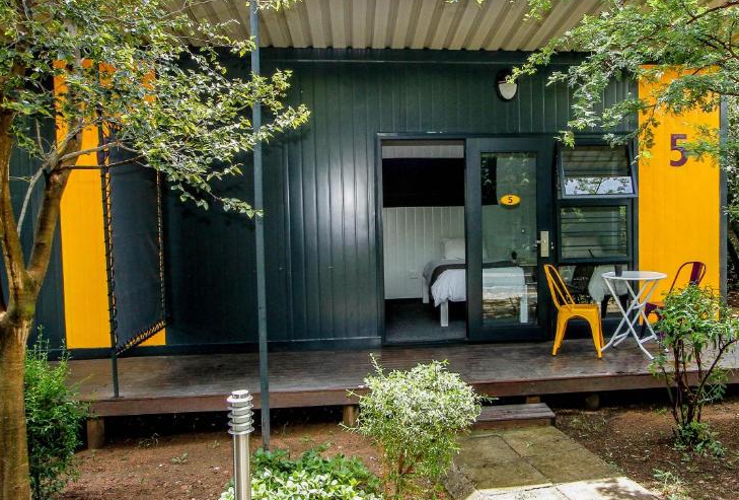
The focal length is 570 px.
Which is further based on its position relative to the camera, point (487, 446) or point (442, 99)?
point (442, 99)

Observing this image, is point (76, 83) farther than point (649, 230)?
No

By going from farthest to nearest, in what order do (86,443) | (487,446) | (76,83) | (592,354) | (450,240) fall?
1. (450,240)
2. (592,354)
3. (86,443)
4. (487,446)
5. (76,83)

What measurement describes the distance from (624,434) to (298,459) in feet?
7.37

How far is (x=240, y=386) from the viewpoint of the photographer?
4.35 metres

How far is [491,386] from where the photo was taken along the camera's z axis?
4218 millimetres

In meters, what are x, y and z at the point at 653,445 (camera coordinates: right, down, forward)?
(1.84, 1.27, 3.59)

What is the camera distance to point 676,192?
563 cm

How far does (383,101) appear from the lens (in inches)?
219

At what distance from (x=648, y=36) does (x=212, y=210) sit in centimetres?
394

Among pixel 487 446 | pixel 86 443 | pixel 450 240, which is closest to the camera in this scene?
pixel 487 446

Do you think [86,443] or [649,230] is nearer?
[86,443]

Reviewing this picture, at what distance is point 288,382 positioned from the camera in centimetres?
444

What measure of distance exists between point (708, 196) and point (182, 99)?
17.2 ft

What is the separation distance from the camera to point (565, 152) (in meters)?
5.54

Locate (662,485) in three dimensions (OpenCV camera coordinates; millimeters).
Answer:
(1597, 1282, 3009)

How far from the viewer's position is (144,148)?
8.41 feet

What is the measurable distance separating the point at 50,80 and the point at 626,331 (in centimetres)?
505

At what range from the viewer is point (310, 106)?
556 cm

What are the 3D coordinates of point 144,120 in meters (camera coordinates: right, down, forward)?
(-0.95, -0.55, 2.49)

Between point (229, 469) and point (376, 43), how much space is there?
12.5 feet

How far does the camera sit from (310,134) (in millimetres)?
5544

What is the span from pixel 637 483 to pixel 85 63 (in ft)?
12.1
